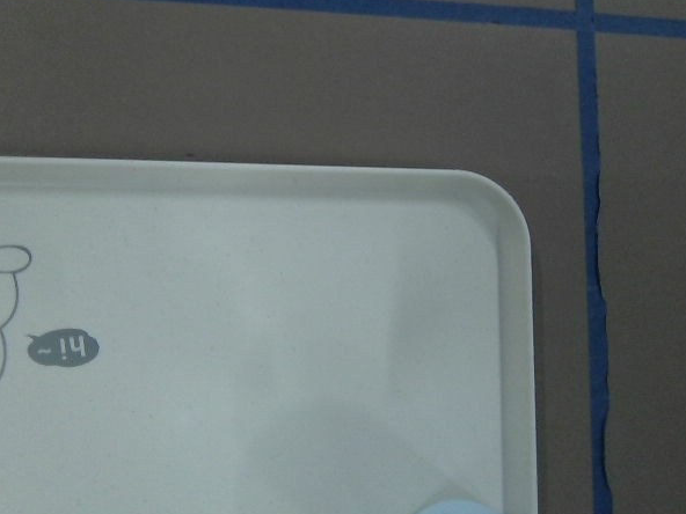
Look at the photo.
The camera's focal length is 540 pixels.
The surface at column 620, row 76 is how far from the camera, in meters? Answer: The depth of the surface at column 620, row 76 is 0.28 metres.
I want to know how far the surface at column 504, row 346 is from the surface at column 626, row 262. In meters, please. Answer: The real-world distance between the surface at column 504, row 346 and the surface at column 626, row 262 is approximately 0.08 metres.
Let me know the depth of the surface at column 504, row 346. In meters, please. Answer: The image puts the surface at column 504, row 346 at a depth of 0.25 metres.
